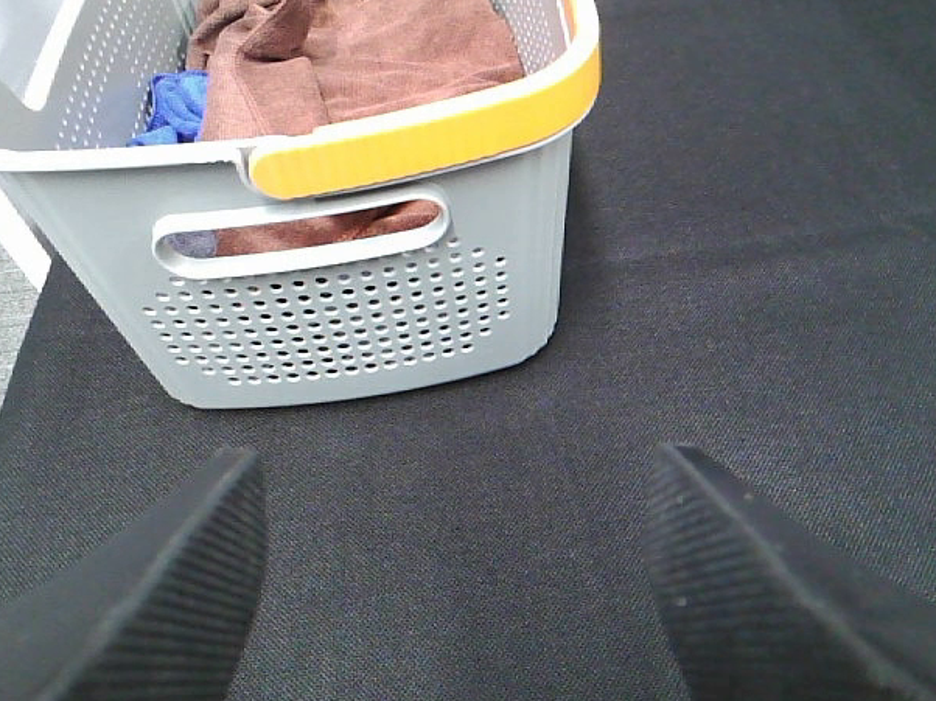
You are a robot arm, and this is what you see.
- Would turning the camera left reduce the error in centring the blue cloth at (173, 104)?
= yes
- Which side of centre, right or left, is the only one the part of the blue cloth at (173, 104) is absent from?
= right
